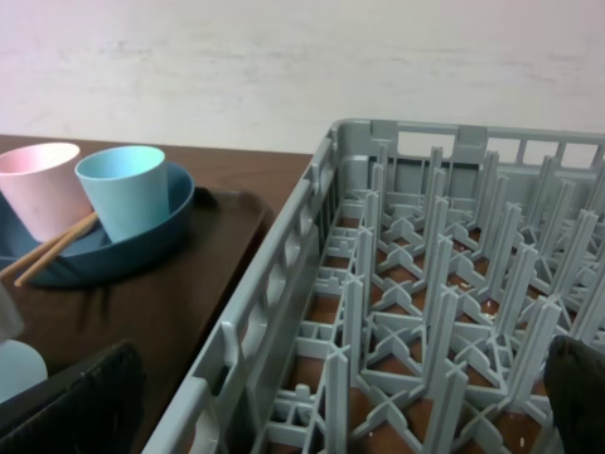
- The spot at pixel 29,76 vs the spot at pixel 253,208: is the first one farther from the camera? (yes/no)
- Yes.
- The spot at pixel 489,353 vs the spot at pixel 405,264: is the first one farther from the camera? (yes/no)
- No.
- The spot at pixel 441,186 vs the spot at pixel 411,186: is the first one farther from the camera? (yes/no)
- No.
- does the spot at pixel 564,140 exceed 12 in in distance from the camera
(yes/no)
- Yes.
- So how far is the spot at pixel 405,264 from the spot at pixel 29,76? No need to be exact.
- 25 in.
